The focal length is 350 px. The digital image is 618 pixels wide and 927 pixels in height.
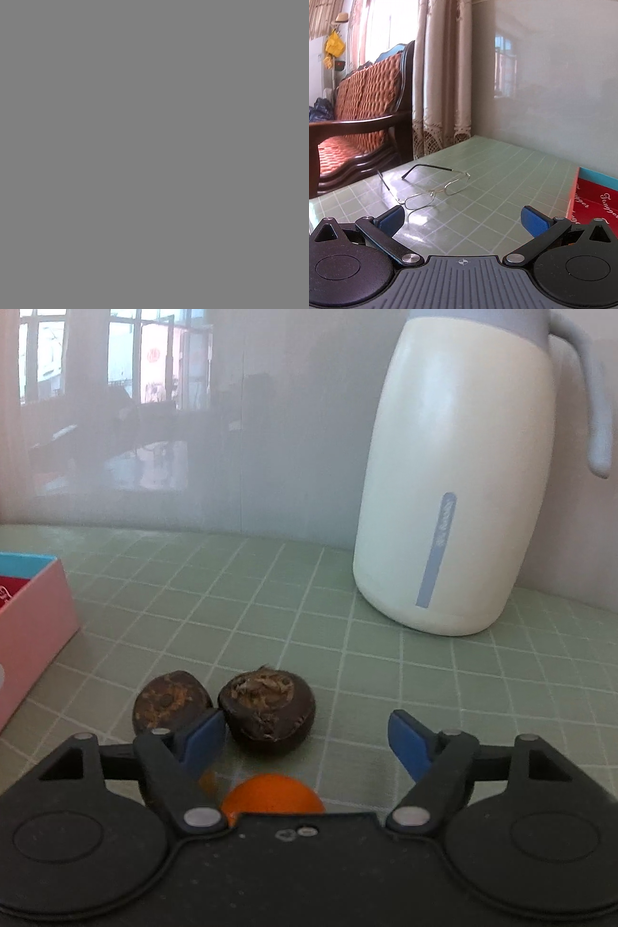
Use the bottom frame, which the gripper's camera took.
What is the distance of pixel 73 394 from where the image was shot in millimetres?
310

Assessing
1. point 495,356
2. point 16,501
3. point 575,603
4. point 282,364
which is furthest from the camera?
point 16,501

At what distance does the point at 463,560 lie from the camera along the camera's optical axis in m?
0.20

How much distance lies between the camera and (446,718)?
18.3 cm

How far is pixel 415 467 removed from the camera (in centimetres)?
18.9

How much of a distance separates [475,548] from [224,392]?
27.6 centimetres

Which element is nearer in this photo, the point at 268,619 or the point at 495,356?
the point at 495,356

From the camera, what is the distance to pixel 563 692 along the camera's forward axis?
0.20 metres

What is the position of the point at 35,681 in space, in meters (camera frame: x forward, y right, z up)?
(0.175, -0.176, -0.039)

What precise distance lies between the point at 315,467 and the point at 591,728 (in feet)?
1.05

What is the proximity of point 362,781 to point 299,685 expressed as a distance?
0.06 m

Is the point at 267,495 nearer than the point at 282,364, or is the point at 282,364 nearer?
the point at 282,364

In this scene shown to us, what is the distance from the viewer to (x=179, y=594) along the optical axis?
10.33 inches

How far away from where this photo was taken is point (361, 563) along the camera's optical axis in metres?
0.26

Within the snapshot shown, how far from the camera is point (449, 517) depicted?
0.19 meters

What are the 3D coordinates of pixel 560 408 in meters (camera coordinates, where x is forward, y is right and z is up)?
(0.224, 0.233, 0.199)

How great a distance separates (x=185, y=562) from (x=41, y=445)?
13.52 inches

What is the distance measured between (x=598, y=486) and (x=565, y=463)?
1.88 inches

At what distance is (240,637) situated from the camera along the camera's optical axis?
22.8 cm

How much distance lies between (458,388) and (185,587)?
0.784 feet

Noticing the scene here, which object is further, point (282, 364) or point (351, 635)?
point (282, 364)

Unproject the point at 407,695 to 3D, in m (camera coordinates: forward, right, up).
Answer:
(0.197, 0.057, -0.044)

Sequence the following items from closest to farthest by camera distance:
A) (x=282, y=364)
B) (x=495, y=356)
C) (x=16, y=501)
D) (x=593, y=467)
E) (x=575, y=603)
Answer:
(x=495, y=356) → (x=593, y=467) → (x=282, y=364) → (x=575, y=603) → (x=16, y=501)
